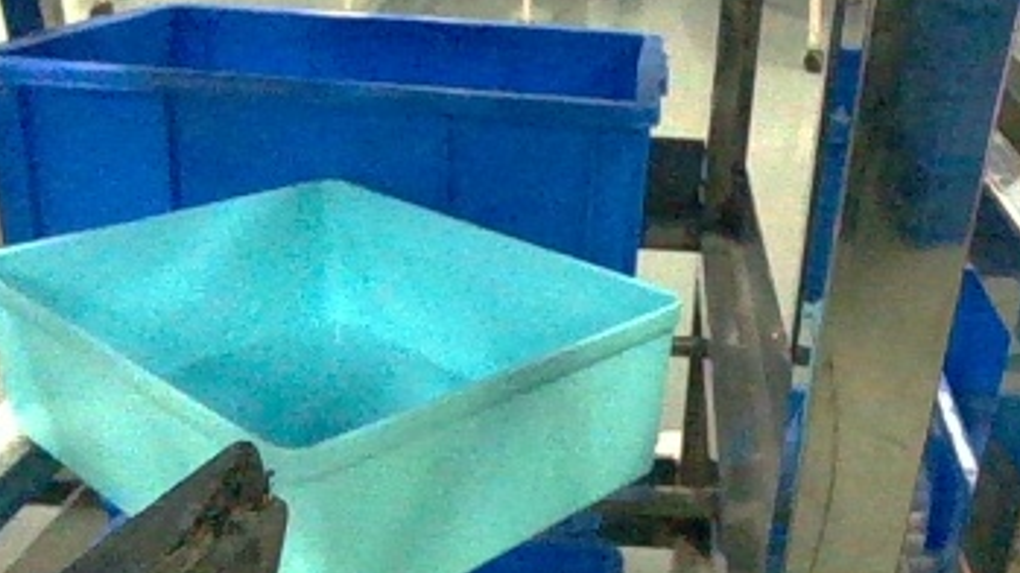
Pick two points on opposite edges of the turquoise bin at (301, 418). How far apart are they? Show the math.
Actual size ~ 31.8 cm
Edge pixels: (71, 467), (669, 340)
Size in the image = sqrt((669 - 71)**2 + (467 - 340)**2) = 611 px
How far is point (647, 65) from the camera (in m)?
0.972
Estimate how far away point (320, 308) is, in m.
0.829
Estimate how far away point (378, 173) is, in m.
0.826
